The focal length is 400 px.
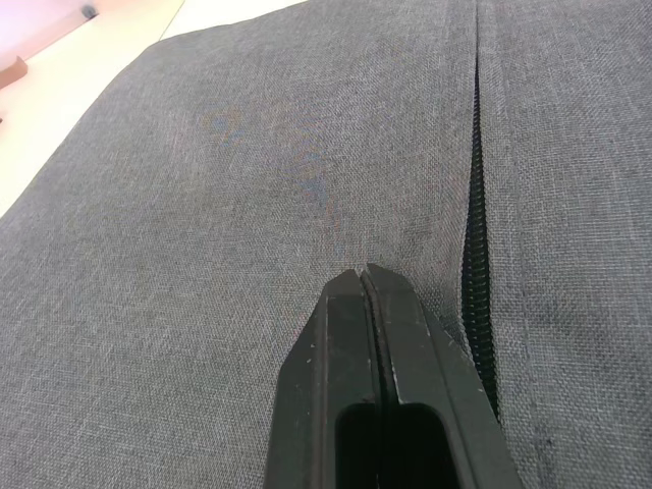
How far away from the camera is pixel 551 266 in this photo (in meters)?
0.081

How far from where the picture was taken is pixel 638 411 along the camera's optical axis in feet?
0.218

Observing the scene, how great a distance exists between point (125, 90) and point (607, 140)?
197mm

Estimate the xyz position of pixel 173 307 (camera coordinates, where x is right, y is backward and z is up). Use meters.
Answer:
(-0.042, -0.109, -0.018)

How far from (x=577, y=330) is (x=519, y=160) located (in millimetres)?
43

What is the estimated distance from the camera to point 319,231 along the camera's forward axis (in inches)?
4.21

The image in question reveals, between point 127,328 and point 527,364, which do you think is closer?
point 527,364

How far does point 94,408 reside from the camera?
0.328 ft

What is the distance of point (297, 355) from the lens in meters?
0.066

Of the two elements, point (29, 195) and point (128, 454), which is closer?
point (128, 454)

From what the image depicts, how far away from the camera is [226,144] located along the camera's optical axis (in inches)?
5.37

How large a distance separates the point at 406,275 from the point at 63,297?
0.351 ft

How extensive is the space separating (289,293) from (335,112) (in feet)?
0.201

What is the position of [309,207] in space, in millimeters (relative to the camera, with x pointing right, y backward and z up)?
(-5, -112, 10)

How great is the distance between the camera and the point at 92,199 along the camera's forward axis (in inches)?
5.82

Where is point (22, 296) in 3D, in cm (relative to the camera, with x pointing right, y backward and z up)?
(-10.0, -13.0, -1.8)

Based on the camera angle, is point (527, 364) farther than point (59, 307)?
No

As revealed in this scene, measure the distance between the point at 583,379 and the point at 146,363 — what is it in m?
0.097

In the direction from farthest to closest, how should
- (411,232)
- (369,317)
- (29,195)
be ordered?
(29,195) → (411,232) → (369,317)

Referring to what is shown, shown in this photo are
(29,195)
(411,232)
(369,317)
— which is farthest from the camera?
(29,195)

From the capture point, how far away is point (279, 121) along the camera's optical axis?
133 mm

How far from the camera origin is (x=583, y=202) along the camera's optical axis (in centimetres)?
8.7
